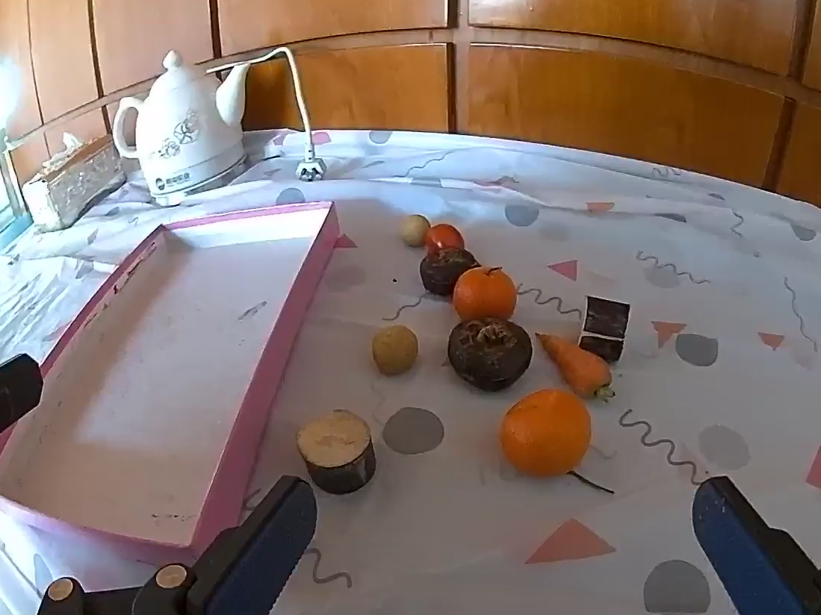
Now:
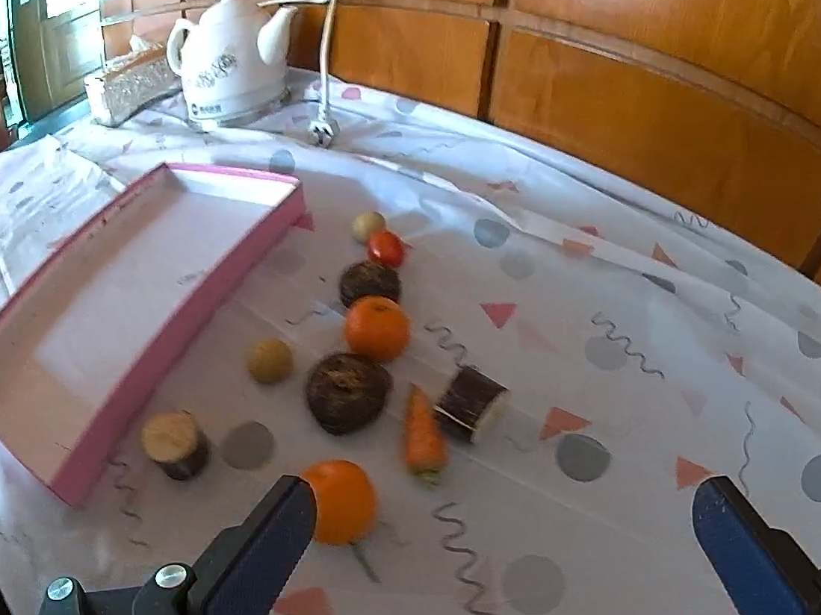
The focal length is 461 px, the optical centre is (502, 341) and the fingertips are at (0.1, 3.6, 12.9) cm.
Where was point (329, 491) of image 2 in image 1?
[549, 419]
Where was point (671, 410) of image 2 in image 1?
[730, 303]
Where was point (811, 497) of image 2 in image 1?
out of view
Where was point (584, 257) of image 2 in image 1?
[606, 213]
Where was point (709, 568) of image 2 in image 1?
out of view
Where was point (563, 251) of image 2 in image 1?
[588, 214]
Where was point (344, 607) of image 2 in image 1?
[601, 526]
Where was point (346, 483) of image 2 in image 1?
[561, 406]
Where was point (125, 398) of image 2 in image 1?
[250, 425]
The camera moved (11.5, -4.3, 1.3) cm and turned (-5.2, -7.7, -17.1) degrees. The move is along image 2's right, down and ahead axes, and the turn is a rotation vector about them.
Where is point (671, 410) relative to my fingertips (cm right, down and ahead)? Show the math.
Same point in image 1: (730, 303)
Lens distortion: too large to triangulate
Depth: about 28.2 cm
Right of the camera: about 10.9 cm
Down from the camera: about 4.5 cm
From the fingertips = (right, down, depth) - fingertips = (10.9, 4.5, 28.2) - (0.1, 3.6, 12.9) = (10.8, 0.9, 15.3) cm
Between the fingers? no
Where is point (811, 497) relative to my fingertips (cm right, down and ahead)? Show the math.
Same point in image 1: out of view, so can't triangulate
Depth: about 23.0 cm
Right of the camera: about 19.5 cm
Down from the camera: about 9.8 cm
From the fingertips = (right, down, depth) - fingertips = (19.5, 9.8, 23.0) - (0.1, 3.6, 12.9) = (19.4, 6.2, 10.1) cm
Between the fingers? no
